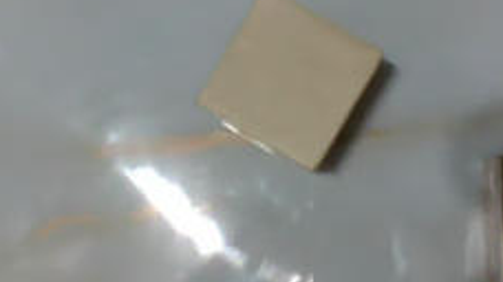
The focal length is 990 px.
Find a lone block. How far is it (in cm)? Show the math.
Position in the image: (292, 80)
Endpoints: (254, 140), (326, 18)
Size in the image = sqrt((326 - 254)**2 + (140 - 18)**2) = 142 px
Real size ~ 3.0 cm
Depth = focal length * real size / size in the image = 990 * 3.0 / 142 = 20.9 cm
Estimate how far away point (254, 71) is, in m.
0.211
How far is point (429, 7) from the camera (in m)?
0.239
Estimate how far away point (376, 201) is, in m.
0.238
